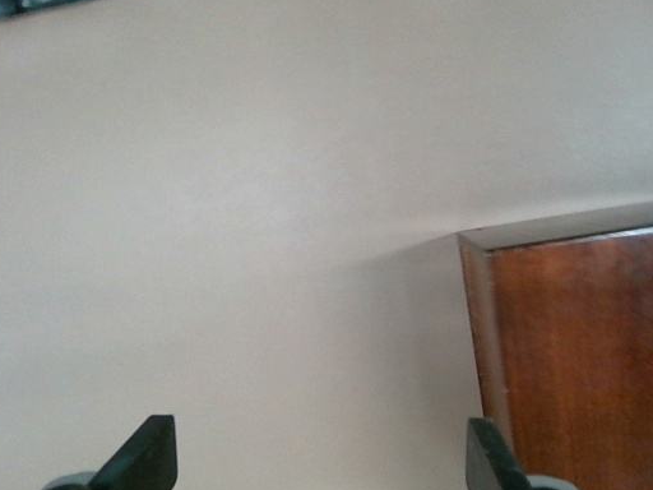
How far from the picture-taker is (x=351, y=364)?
62.3 cm

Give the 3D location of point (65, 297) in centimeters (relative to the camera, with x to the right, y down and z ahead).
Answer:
(-34.9, 7.1, 67.7)

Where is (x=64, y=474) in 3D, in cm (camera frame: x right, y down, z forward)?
(-36.7, 32.2, 70.0)

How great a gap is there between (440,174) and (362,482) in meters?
0.41

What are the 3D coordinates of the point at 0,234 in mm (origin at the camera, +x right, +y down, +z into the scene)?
(-437, -14, 683)

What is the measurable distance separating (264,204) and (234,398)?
0.846 ft

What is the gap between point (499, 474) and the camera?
0.11 m

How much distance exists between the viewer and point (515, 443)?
389 millimetres

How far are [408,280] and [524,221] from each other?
15.4 cm

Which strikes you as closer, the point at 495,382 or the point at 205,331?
the point at 495,382

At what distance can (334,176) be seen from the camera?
606 millimetres

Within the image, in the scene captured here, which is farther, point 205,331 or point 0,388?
point 0,388

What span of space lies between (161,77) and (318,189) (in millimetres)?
242

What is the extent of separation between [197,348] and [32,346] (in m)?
0.24

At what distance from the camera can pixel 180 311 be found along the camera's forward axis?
653 mm

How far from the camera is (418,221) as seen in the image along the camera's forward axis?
59.5 cm

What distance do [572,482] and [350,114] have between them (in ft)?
1.46

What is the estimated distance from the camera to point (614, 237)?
1.193 ft

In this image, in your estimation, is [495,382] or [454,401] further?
[454,401]

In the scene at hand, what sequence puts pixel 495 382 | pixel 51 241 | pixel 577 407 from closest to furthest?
1. pixel 577 407
2. pixel 495 382
3. pixel 51 241

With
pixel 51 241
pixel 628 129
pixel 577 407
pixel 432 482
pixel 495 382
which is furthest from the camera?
pixel 51 241

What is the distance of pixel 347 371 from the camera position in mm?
625

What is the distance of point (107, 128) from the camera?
0.65 metres
